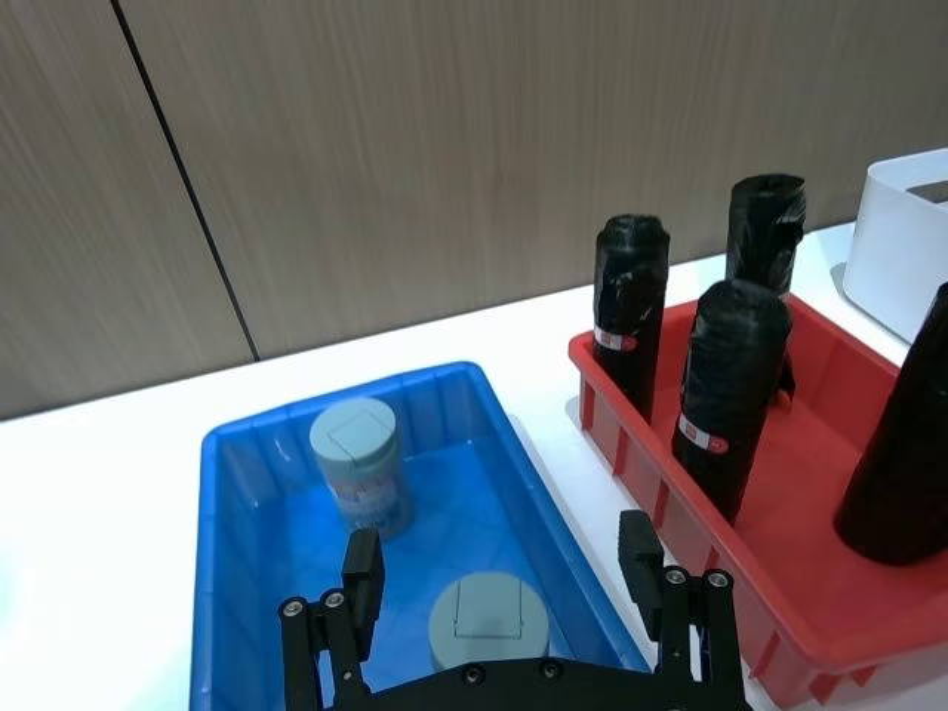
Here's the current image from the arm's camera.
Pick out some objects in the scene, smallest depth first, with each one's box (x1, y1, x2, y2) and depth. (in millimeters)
- black plastic bag roll: [672, 280, 792, 523], 252 mm
- black plastic bag roll: [835, 283, 948, 564], 303 mm
- red plastic tray: [569, 296, 948, 707], 308 mm
- black plastic bag roll: [594, 215, 670, 421], 323 mm
- black plastic bag roll: [726, 173, 806, 398], 345 mm
- blue plastic tray: [191, 363, 646, 711], 372 mm
- white plastic container: [843, 148, 948, 342], 463 mm

